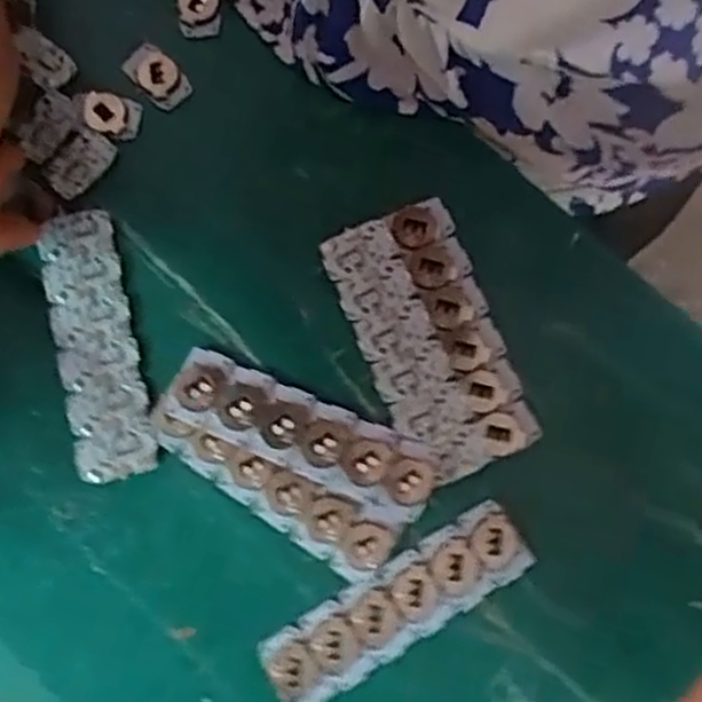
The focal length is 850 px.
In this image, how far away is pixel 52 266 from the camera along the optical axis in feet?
1.146

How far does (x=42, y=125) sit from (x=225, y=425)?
0.150 metres

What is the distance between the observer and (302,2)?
0.326m

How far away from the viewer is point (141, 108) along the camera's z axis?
0.361 meters

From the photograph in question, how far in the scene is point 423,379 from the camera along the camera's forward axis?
1.133 ft

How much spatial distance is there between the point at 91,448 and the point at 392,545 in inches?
4.90

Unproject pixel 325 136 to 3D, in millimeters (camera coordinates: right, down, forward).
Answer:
(-11, -91, 356)

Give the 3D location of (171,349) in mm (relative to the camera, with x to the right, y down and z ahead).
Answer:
(-74, -1, 354)

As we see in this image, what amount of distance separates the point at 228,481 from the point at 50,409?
79 mm

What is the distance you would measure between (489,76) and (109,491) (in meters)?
0.220

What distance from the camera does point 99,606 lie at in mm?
345

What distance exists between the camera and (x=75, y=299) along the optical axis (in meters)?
0.349

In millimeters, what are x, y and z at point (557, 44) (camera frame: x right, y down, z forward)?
(68, -101, 272)

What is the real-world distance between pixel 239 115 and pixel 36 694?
24.3cm

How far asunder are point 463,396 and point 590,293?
7.0 cm

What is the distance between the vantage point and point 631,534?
0.350m

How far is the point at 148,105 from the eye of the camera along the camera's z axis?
361mm

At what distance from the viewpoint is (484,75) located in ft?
1.012
